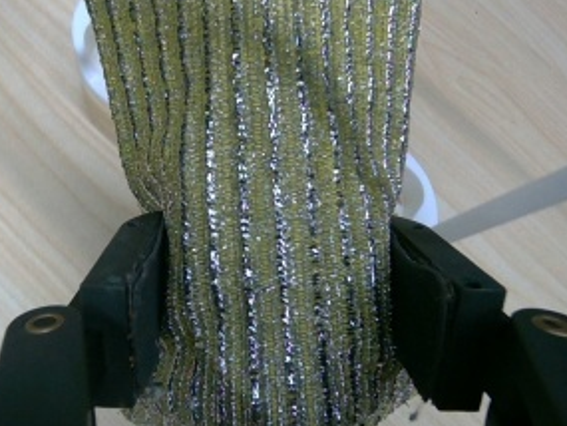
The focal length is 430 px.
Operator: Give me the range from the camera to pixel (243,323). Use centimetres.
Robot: 8.0 cm
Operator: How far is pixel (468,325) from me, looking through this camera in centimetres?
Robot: 7.4 cm
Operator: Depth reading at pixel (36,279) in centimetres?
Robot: 15.3 cm
